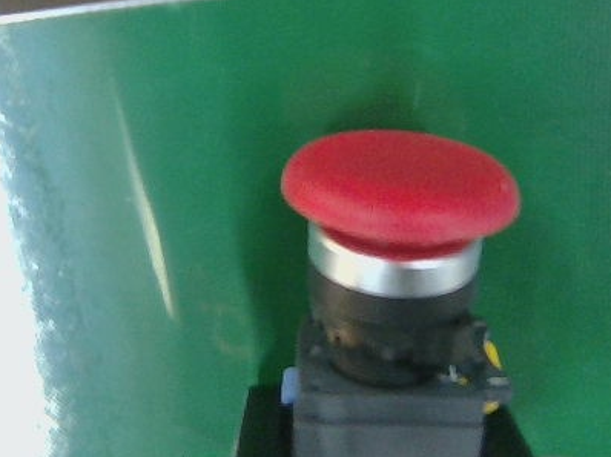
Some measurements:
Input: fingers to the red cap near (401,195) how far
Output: 6.8 cm.
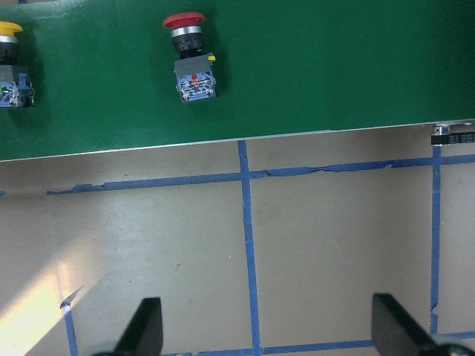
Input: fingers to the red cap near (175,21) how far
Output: 25.9 cm.
